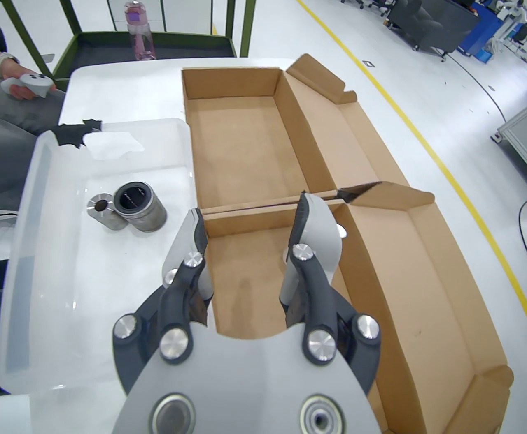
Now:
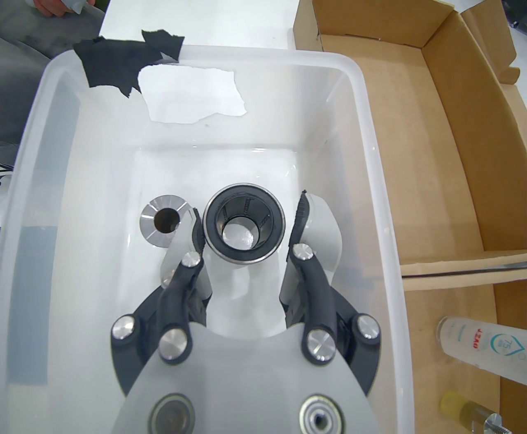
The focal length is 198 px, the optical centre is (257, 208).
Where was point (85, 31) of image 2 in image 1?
[49, 107]
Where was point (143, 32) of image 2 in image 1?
[83, 120]
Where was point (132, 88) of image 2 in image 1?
[80, 144]
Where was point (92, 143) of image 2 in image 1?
[60, 174]
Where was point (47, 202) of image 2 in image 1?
[40, 198]
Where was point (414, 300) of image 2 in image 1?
[265, 239]
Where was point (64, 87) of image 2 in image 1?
[46, 147]
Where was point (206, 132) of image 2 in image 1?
[128, 163]
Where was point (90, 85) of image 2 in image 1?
[59, 145]
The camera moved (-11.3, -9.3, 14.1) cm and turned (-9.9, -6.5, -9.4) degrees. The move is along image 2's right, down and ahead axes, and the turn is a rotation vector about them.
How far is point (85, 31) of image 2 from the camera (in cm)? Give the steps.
Match in image 1: (49, 107)
Lens distortion: too large to triangulate
Depth ≈ 34.8 cm
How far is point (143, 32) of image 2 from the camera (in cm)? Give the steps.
Match in image 1: (83, 120)
Lens distortion: too large to triangulate
Depth ≈ 10.8 cm
